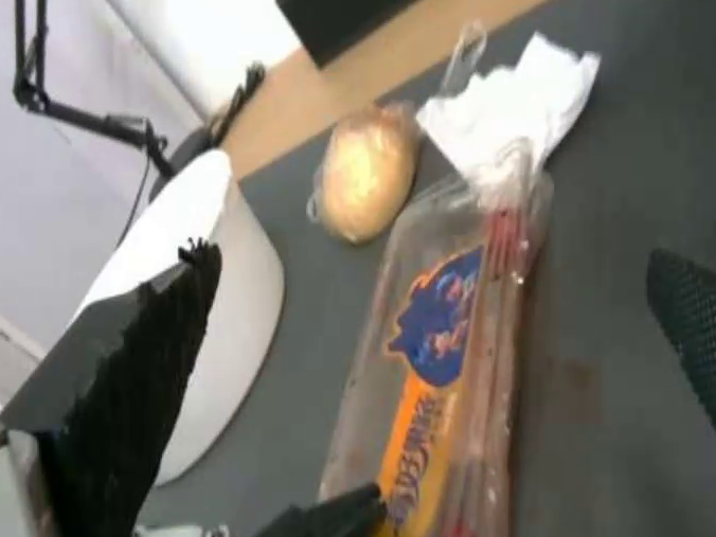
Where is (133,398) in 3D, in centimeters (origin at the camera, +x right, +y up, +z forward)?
(-3.8, -1.7, 9.2)

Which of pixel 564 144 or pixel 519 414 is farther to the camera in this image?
pixel 564 144

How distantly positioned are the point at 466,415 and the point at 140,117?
100.5 centimetres

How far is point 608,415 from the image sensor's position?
0.22 meters

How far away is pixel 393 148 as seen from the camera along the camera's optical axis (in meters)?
0.41

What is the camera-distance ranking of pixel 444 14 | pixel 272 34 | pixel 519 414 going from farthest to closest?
pixel 272 34 → pixel 444 14 → pixel 519 414

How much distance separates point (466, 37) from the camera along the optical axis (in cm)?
51.1

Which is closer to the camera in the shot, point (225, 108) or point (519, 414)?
point (519, 414)

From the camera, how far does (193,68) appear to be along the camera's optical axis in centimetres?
102.4

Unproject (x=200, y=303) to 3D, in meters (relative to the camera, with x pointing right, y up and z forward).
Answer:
(-0.035, -0.006, 0.118)

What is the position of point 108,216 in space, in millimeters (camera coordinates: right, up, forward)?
(-559, 88, 1200)

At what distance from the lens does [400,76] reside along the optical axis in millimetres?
568

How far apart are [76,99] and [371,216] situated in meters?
0.91

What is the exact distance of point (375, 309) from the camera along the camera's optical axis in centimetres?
31.7

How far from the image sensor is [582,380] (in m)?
0.24

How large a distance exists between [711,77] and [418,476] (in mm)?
231

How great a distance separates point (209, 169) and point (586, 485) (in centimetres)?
40.3

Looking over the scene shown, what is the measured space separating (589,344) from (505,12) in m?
0.32

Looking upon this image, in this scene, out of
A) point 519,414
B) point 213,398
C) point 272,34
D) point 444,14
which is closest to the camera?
point 519,414

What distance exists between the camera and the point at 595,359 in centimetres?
23.9

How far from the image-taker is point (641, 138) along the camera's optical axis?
0.29 meters

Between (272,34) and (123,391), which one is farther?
(272,34)

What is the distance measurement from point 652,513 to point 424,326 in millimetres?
127
